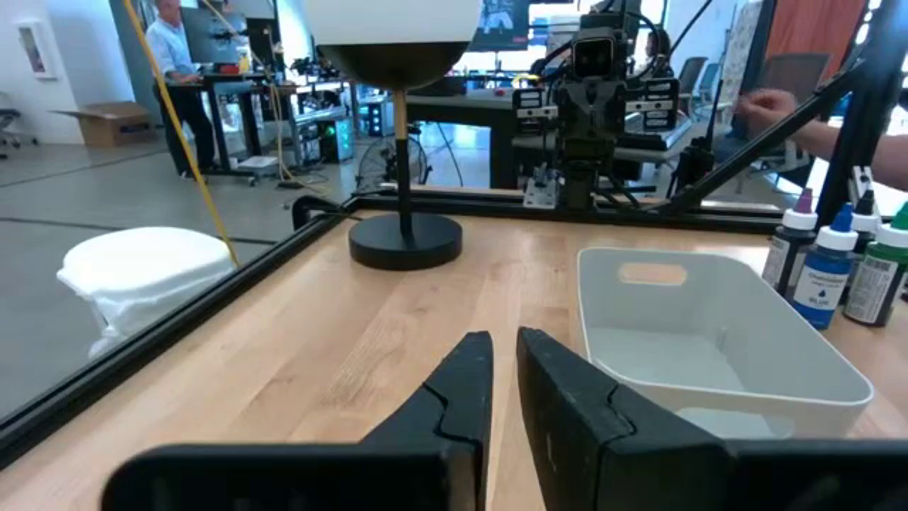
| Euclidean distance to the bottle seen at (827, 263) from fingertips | 43.9cm. |
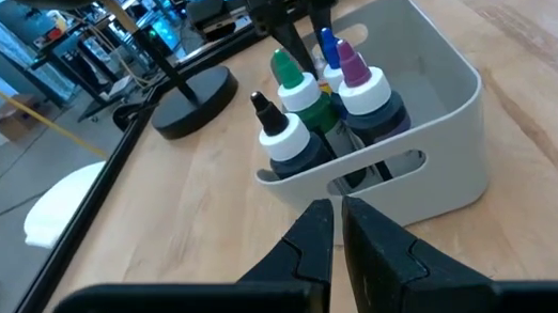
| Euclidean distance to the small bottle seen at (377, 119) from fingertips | 10.4cm. |
